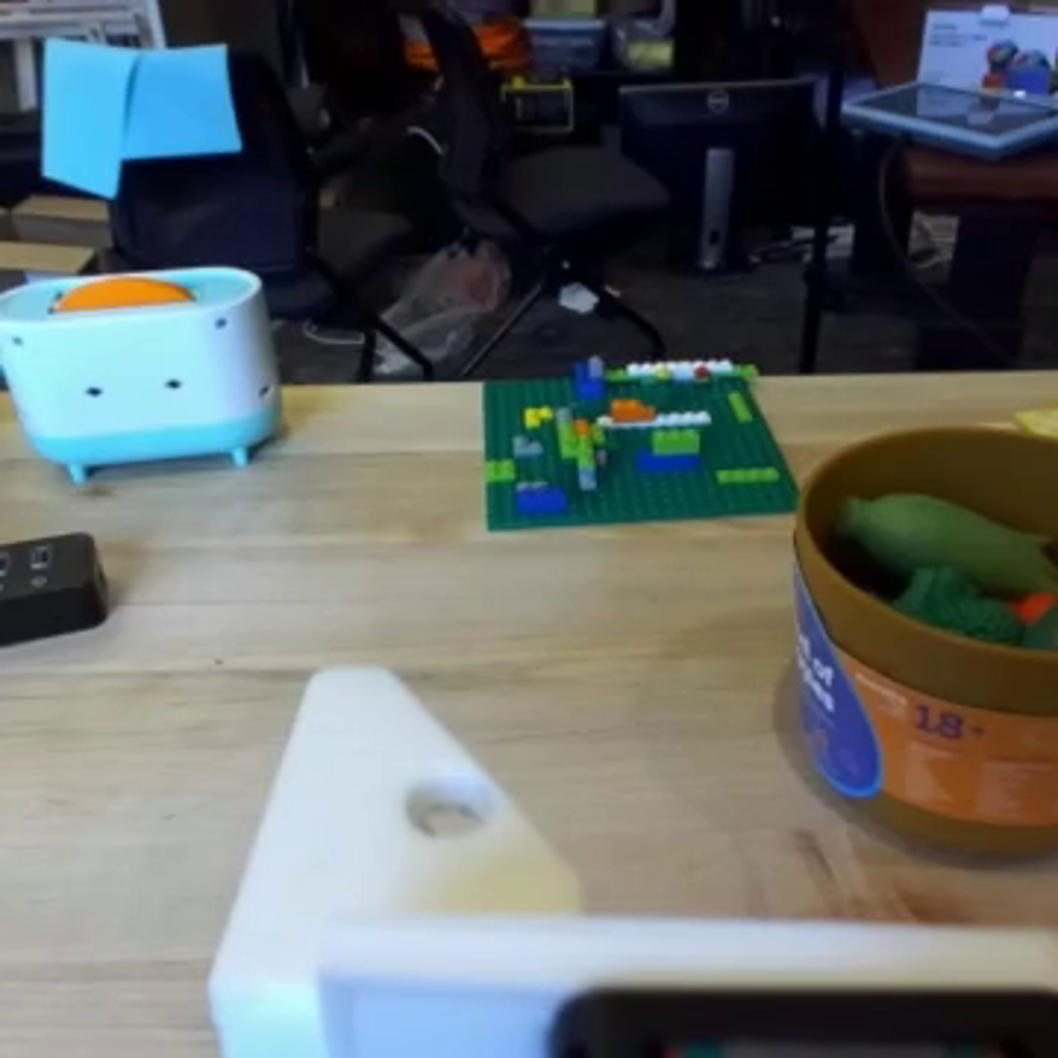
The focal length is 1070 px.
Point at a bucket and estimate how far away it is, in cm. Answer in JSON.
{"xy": [956, 733], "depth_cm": 33.9}
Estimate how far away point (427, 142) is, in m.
2.860
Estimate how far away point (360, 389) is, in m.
0.691
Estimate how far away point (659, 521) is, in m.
0.555
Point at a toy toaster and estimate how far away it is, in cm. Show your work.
Location: (133, 354)
Edges: (112, 276), (130, 461)
Size in the image = √((130 − 112)² + (461 − 276)²) = 186 px
Physical size ≈ 9.9 cm
Depth = focal length × physical size ÷ size in the image = 1070 × 9.9 ÷ 186 = 57.0 cm
